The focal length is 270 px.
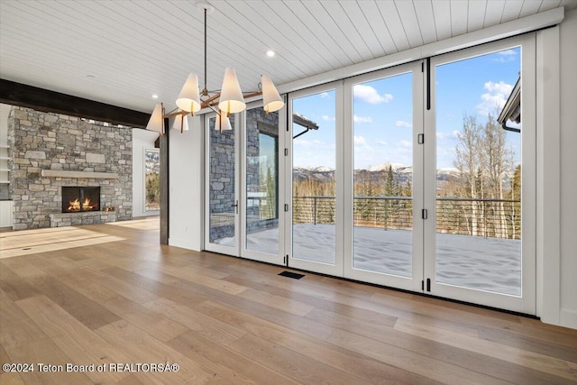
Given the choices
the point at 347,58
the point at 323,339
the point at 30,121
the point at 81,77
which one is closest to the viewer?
the point at 323,339

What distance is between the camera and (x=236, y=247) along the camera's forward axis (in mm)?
4723

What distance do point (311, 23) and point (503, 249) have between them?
9.85 feet

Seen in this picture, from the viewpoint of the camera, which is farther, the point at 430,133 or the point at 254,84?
the point at 254,84

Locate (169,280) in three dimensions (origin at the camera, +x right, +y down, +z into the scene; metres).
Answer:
(-1.56, 1.16, 3.54)

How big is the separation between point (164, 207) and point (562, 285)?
608cm

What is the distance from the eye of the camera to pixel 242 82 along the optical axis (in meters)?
4.00

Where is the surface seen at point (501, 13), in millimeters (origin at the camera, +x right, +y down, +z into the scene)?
(1876, -1571, 2377)

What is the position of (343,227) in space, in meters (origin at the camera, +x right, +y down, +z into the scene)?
(0.72, 0.46, 3.56)

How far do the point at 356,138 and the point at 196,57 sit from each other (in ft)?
7.18

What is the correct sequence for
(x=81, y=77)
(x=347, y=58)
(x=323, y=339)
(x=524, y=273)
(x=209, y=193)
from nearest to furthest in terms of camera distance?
(x=323, y=339) → (x=524, y=273) → (x=347, y=58) → (x=81, y=77) → (x=209, y=193)

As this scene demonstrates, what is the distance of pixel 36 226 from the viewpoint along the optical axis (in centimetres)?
813

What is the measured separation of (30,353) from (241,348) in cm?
151

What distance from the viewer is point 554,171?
2373 millimetres

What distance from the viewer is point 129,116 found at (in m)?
5.27

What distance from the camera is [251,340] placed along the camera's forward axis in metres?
2.15

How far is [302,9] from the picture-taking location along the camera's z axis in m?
2.35

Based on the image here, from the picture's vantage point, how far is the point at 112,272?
3869 millimetres

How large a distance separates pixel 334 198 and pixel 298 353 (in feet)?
6.93

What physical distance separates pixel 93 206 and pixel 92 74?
7.54 m

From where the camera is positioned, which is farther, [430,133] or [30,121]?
[30,121]

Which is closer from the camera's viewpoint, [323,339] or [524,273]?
[323,339]

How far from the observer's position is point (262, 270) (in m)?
4.03
